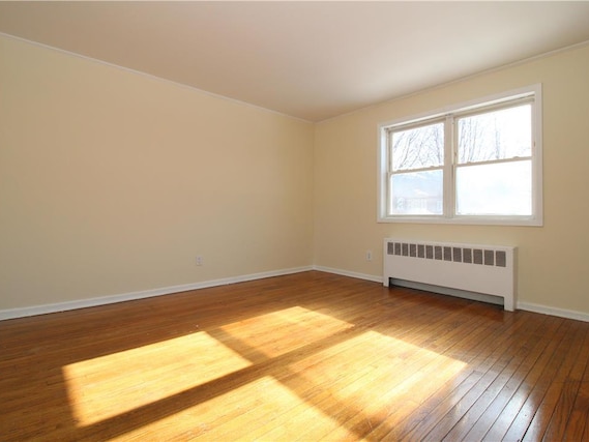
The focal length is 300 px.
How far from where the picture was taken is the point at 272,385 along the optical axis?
1.77 meters

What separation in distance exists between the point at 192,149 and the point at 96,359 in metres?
2.71

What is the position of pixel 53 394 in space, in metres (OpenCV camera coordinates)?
(-1.32, 0.96, 1.71)

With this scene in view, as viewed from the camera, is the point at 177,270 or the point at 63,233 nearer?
the point at 63,233

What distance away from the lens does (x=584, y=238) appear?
9.16ft

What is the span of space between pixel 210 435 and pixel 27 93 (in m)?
3.51

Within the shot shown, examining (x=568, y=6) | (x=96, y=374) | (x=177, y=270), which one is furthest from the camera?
(x=177, y=270)

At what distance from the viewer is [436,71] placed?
3442 millimetres

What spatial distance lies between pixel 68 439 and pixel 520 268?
390cm

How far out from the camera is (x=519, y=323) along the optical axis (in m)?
2.73

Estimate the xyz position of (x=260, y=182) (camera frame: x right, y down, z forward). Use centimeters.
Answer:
(-54, -61, 481)

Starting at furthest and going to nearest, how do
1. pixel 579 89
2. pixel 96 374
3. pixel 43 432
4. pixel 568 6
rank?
1. pixel 579 89
2. pixel 568 6
3. pixel 96 374
4. pixel 43 432

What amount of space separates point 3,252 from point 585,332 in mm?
5233

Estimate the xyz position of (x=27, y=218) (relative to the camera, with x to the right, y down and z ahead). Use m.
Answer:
(-2.57, -0.02, 3.00)

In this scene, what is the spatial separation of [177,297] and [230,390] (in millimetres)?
2236

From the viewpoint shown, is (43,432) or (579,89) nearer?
(43,432)

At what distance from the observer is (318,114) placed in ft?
16.6

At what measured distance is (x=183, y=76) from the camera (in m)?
3.70

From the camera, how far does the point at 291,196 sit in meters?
5.23

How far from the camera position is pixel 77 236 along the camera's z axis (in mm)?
3253

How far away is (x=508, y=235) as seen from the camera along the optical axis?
10.7 feet

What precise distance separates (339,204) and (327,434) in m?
4.01

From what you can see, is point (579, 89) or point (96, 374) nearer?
point (96, 374)
